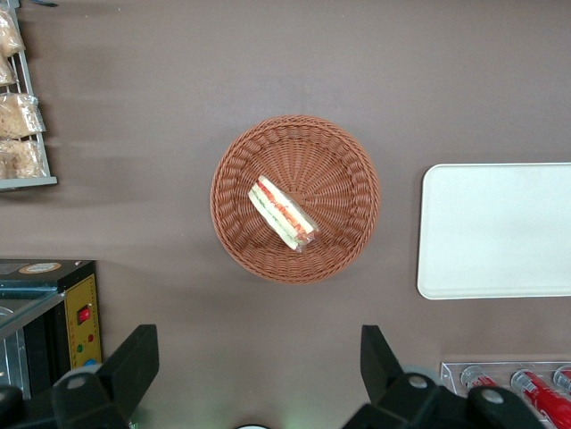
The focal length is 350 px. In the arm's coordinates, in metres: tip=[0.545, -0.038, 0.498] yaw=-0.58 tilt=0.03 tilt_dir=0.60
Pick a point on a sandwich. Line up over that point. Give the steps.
Sandwich: pixel (282, 215)
Going straight down, the gripper lands at: (276, 216)
Gap right in the image ≈ 0.010 m
Gap up in the image ≈ 0.002 m
Image right, in the arm's axes = (cos(yaw), sin(yaw)) = (cos(-0.58), sin(-0.58)) = (0.836, -0.548)
Image up, in the arm's axes = (-sin(yaw), cos(yaw)) = (0.548, 0.836)
Move = gap right × image right + gap up × image up = 0.010 × (0.836, -0.548) + 0.002 × (0.548, 0.836) = (0.009, -0.004) m
New position = tip + move = (0.545, -0.038) + (0.009, -0.004) = (0.554, -0.042) m
Distance to move = √(0.009² + (-0.004)²) = 0.010 m
Lined up already (within 0.02 m)? 0.010 < 0.02, so yes
